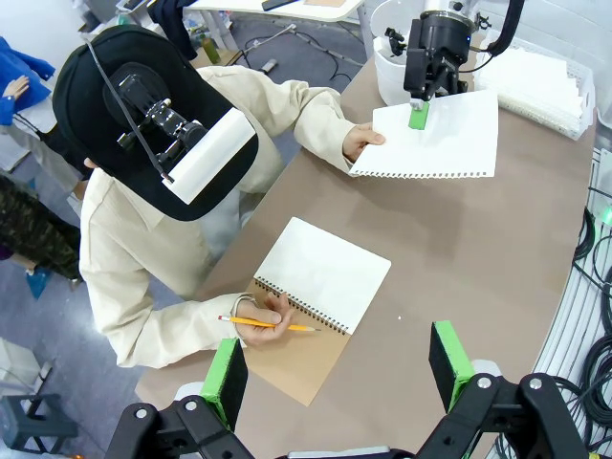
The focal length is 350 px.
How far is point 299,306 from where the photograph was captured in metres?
0.589

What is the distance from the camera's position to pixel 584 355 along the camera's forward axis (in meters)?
0.535

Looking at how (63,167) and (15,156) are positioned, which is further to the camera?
(15,156)

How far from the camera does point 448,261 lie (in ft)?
1.834

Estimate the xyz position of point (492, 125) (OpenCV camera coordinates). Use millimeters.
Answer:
(246, -142, 393)

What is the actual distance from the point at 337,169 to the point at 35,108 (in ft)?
4.721

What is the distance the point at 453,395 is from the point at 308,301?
49.4 cm

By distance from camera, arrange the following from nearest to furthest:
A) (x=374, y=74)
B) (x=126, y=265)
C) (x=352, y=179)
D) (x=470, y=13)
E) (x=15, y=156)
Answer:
(x=470, y=13)
(x=126, y=265)
(x=352, y=179)
(x=374, y=74)
(x=15, y=156)

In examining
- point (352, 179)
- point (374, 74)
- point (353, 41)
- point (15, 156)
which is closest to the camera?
point (352, 179)

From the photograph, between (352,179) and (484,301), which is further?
(352,179)

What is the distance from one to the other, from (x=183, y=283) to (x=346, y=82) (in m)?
1.734

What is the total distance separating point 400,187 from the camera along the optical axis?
24.97 inches

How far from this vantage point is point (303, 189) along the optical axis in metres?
0.682

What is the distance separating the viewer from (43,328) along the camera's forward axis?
1.759 m

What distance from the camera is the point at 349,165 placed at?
0.616m

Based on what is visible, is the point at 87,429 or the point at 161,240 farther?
the point at 87,429

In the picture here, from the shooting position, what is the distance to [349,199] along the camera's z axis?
25.54 inches

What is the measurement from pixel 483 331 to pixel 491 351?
0.122ft

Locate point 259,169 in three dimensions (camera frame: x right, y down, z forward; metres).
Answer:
(-0.098, -0.138, 0.728)

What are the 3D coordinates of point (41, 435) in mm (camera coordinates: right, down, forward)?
(-1353, 1032, 1172)

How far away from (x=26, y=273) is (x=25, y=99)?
1414mm

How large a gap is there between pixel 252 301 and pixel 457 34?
53.2 centimetres

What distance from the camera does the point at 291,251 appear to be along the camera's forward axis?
634 mm
